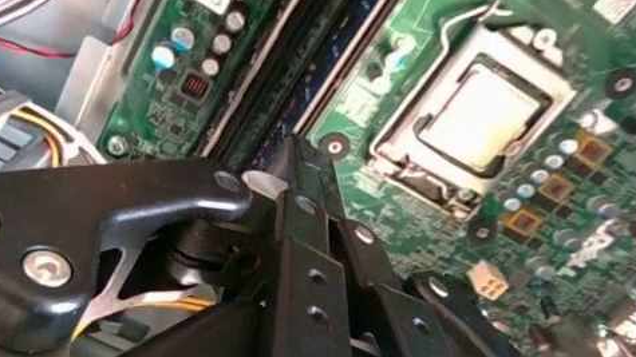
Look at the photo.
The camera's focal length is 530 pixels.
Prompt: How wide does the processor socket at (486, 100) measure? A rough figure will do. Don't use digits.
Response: Sixty-seven millimetres

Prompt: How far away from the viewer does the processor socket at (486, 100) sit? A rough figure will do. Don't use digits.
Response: One hundred ninety-one millimetres

